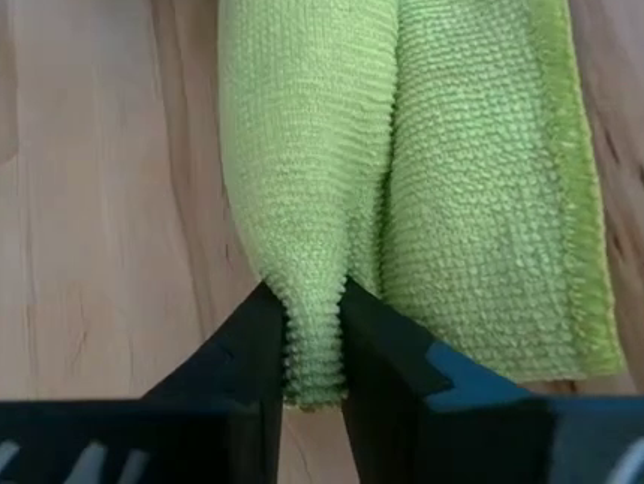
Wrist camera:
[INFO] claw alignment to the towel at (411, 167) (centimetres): right 2.0, then up 3.0
